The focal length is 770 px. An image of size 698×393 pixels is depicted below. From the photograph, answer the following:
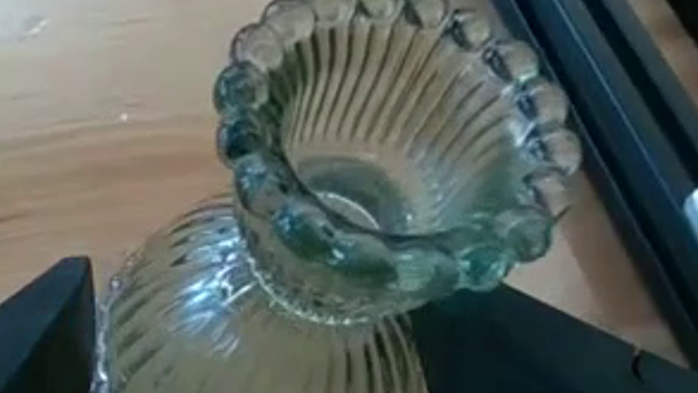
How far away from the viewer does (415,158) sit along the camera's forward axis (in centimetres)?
10.5

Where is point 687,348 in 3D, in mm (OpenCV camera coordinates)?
(72, 33, 185)

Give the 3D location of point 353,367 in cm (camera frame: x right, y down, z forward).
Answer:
(0.0, 2.5, 11.6)

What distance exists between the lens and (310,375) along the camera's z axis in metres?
0.115

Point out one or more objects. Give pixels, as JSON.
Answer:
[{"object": "pale green ribbed glass holder", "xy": [334, 256]}]

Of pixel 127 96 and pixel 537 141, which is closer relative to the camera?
pixel 537 141

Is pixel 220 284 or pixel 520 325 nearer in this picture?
pixel 520 325

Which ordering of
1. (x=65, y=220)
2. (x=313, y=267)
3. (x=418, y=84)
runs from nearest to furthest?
(x=313, y=267) → (x=418, y=84) → (x=65, y=220)

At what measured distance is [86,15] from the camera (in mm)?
192

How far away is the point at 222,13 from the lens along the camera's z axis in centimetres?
20.3

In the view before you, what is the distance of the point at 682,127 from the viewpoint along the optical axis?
0.192 metres

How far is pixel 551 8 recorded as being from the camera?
207mm

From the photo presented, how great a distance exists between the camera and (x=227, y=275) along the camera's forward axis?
4.55 inches

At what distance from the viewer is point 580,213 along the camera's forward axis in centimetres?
20.0

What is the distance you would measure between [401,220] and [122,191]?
0.087 metres

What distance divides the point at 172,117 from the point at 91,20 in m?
0.036

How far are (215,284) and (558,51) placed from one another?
12.5 centimetres
